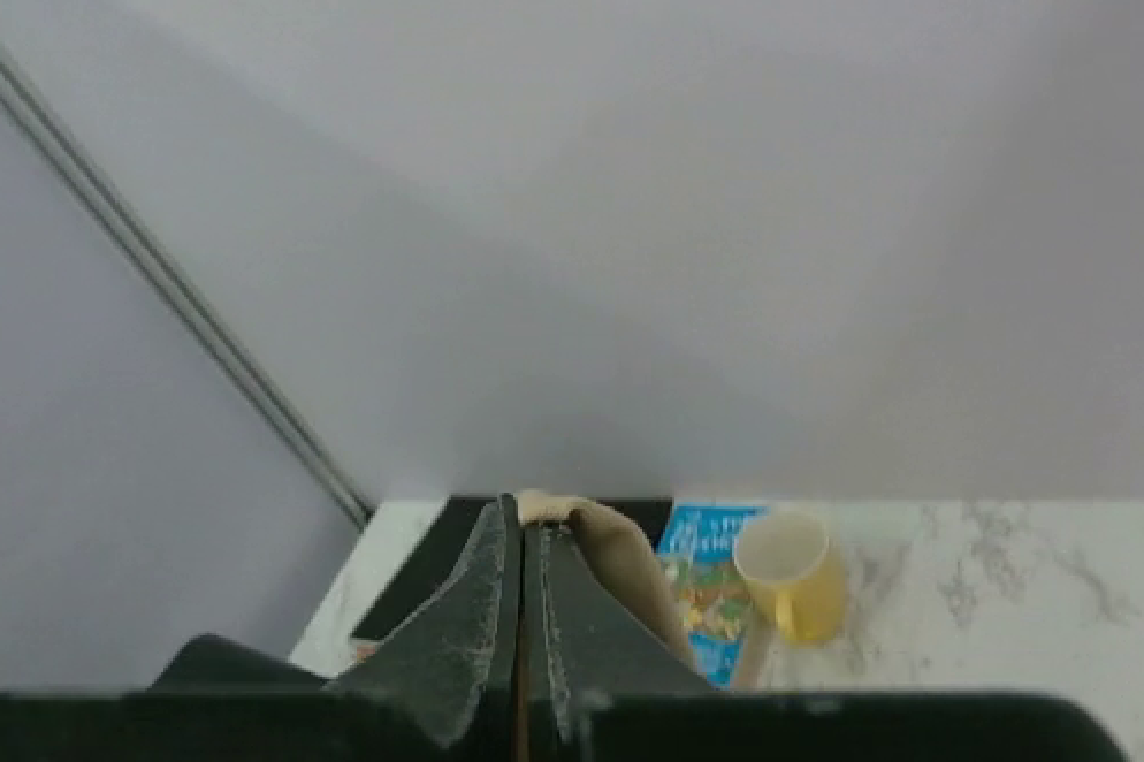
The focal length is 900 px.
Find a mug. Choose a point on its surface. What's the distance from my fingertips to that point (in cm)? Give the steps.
Where the fingertips would meet: pixel (524, 524), depth ≈ 14.9 cm
Mug: pixel (788, 562), depth ≈ 77.3 cm
Forward = object depth - fingertip depth = 77.3 - 14.9 = 62.4 cm
Right of the fingertips ≈ 21.9 cm
Down from the fingertips ≈ 12.1 cm
Distance = √(forward² + right² + down²) = √(62.4² + 21.9² + 12.1²) = 67.2 cm
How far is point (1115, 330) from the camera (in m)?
0.647
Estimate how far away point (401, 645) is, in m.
0.089
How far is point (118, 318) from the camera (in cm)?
97.6
